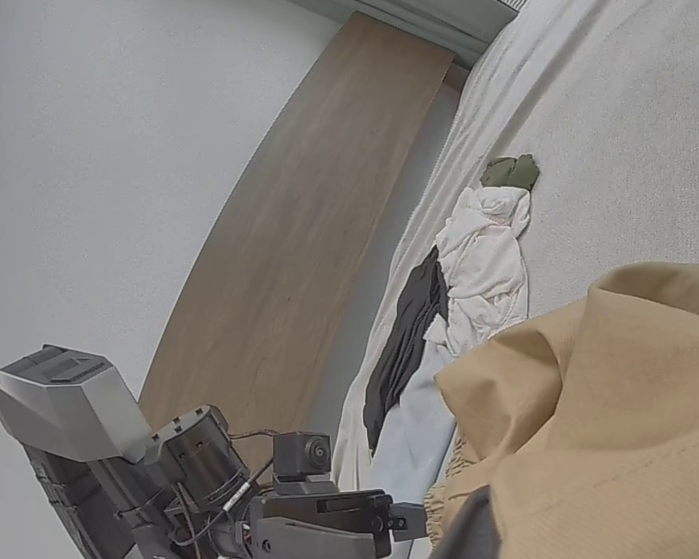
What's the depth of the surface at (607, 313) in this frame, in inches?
4.2 in.
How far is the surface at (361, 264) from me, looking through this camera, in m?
1.108 m.
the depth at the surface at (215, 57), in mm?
1269 mm.
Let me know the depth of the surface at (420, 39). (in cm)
131.5 cm.
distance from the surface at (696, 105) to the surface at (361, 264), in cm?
92.4 cm.
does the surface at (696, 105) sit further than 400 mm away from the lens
No.
